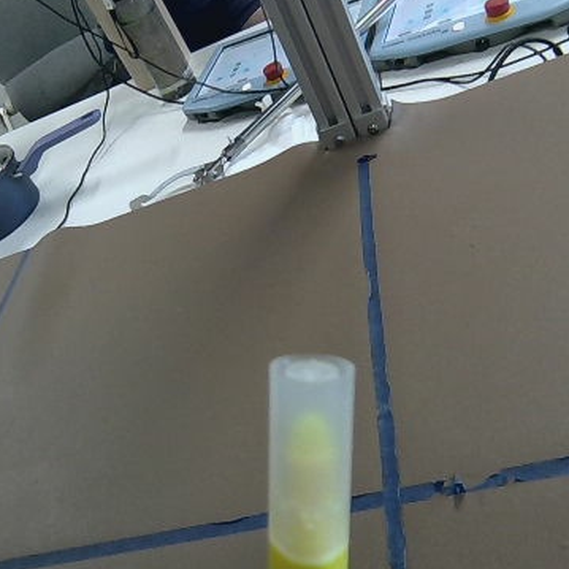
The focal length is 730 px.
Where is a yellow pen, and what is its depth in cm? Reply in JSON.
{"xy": [309, 385], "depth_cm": 12.5}
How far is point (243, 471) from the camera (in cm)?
46.2
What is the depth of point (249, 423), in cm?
48.9
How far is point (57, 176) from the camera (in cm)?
123.7
